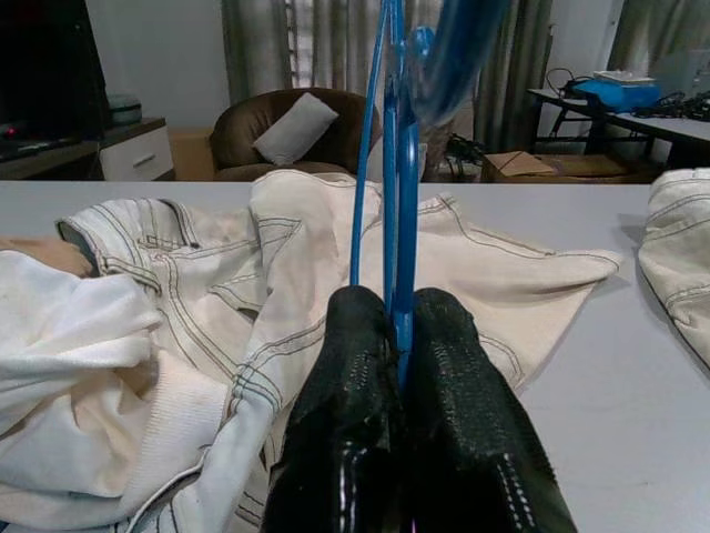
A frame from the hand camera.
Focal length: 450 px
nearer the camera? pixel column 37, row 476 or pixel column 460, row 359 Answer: pixel column 460, row 359
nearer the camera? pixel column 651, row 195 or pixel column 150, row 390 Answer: pixel column 150, row 390
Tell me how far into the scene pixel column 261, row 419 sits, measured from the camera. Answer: 187 mm
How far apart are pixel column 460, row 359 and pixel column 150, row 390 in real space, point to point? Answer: 173 mm
